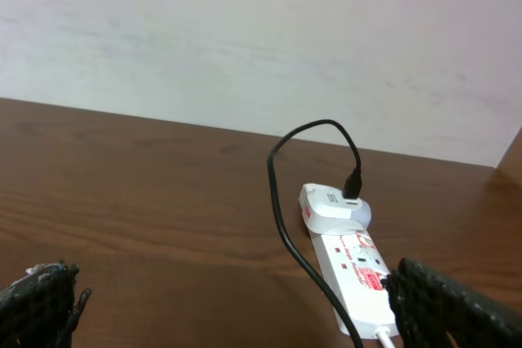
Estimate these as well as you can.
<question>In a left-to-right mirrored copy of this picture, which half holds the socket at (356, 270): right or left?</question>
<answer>left</answer>
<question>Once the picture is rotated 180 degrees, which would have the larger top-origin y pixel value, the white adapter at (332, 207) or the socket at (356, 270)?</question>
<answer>the white adapter</answer>
